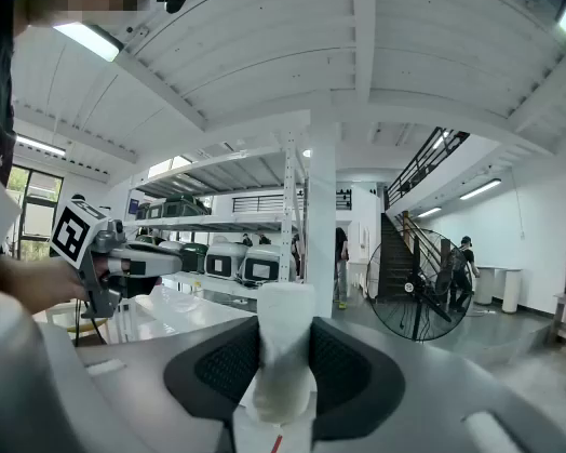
1. Which of these is closer to the viewer: the spot at 275,322 or the spot at 344,94?
1: the spot at 275,322 2: the spot at 344,94
1
2. Depth of the spot at 247,185 from the viewer?
1: 8 feet 2: 5 feet
2
3. how much farther is the spot at 194,144 compared to the spot at 288,234
1: 8 feet 2: 4 feet
2
4. camera to the spot at 288,162 distance pls
In feet, please. No need to be exact.
3 feet.
5. How far back from the lens is the spot at 200,140?
1: 10 feet 2: 16 feet 3: 7 feet
3
6. How far is the spot at 247,185 from the spot at 200,140?
1: 2 feet 2: 1 foot 3: 4 feet
3
